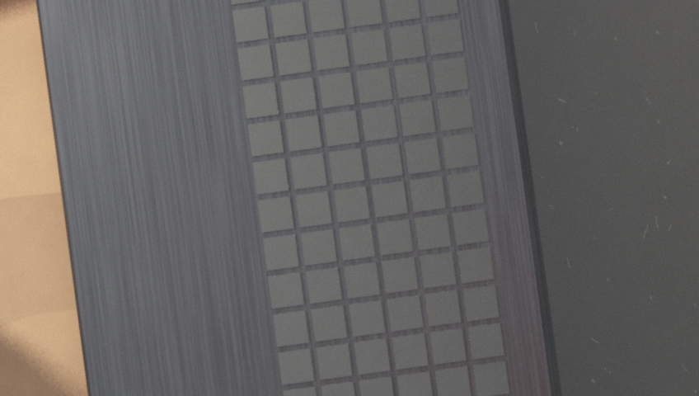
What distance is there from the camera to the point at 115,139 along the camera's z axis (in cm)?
56.8

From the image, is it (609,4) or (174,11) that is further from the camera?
(174,11)

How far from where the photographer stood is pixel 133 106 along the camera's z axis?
56.8 centimetres

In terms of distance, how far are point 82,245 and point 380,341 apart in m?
0.155

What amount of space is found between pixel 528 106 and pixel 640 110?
81 millimetres

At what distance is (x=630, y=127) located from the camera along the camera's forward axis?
48.8 cm

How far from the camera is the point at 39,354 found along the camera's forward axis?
1.899 feet

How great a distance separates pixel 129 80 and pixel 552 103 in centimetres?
20.8

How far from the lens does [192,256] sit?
0.567 metres

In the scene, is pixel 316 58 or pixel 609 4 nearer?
pixel 609 4

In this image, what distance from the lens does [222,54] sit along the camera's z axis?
56.8cm

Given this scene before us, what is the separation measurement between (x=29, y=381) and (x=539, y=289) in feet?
0.856

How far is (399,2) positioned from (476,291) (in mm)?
149

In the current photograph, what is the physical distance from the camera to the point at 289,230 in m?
0.567

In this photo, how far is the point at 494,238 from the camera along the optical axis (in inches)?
22.33

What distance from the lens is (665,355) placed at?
486 mm

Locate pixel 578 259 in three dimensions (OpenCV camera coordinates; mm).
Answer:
(107, 29, 533)

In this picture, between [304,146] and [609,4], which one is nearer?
[609,4]

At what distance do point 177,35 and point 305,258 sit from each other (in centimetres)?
12.8

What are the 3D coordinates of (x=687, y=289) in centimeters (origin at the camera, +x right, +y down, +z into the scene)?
(13.8, 3.7, 46.9)

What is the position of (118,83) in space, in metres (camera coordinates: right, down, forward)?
(-0.115, -0.057, 0.568)
